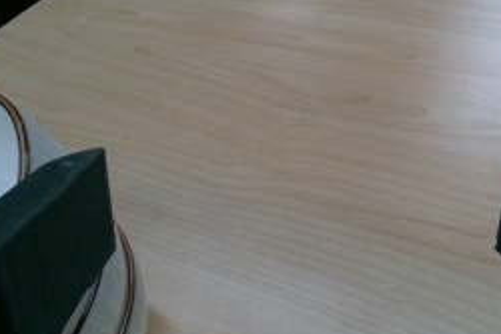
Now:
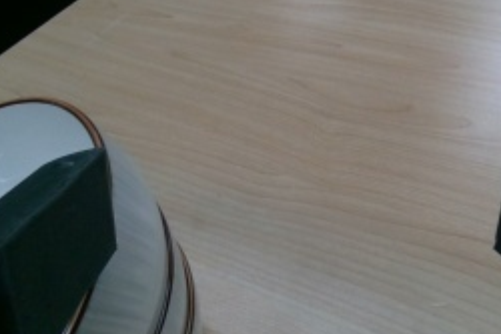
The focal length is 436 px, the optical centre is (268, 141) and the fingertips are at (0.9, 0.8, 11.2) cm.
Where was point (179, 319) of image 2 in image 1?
[116, 303]
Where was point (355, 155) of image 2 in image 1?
[312, 144]
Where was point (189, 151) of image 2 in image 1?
[149, 144]
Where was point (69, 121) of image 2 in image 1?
out of view
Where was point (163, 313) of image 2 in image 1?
[92, 295]
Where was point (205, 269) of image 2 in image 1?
[161, 258]
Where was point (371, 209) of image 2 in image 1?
[326, 196]
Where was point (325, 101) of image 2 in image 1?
[286, 92]
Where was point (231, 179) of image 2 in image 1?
[190, 170]
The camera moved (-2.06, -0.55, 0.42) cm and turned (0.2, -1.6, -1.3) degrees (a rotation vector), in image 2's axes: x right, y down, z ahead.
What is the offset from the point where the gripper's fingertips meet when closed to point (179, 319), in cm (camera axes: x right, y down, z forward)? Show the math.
In image 1: (116, 303)
Lens distortion: small
With the camera's turn undone = (116, 303) rotated by (-0.2, 1.6, 1.3) degrees = (126, 300)
Shift in x = 126 - 179 = -53 px
Pixels from centre = 126 - 268 = -142 px
Depth = (focal length * move right - pixels from centre * move ahead) / shift = (436 * (-2.06) - (-142) * 0.42) / (-53) = (-898.16 - (-59.64)) / (-53) = -838.52 / (-53) = 15.8 cm
Right of the camera = (x - centre x) * depth / focal length = (179 - 268) * 15.8 / 436 = -3.2 cm
Down from the camera = (y - centre y) * depth / focal length = (319 - 141) * 15.8 / 436 = 6.5 cm
Offset = (right, down, depth) - fingertips = (-3.2, 6.5, 15.8) - (0.9, 0.8, 11.2) = (-4.1, 5.7, 4.6) cm
Between the fingers? no
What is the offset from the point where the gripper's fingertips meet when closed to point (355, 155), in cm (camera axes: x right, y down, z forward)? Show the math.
In image 1: (312, 144)
Lens distortion: small
With the camera's turn undone = (312, 144) rotated by (-0.2, 1.6, 1.3) degrees = (324, 147)
Shift in x = 324 - 355 = -31 px
Pixels from centre = 324 - 268 = 56 px
Depth = (focal length * move right - pixels from centre * move ahead) / shift = (436 * (-2.06) - 56 * 0.42) / (-31) = (-898.16 - 23.52) / (-31) = -921.68 / (-31) = 29.7 cm
Right of the camera = (x - centre x) * depth / focal length = (355 - 268) * 29.7 / 436 = 5.9 cm
Down from the camera = (y - centre y) * depth / focal length = (155 - 141) * 29.7 / 436 = 1.0 cm
Offset = (right, down, depth) - fingertips = (5.9, 1.0, 29.7) - (0.9, 0.8, 11.2) = (5.0, 0.2, 18.5) cm
Between the fingers? no
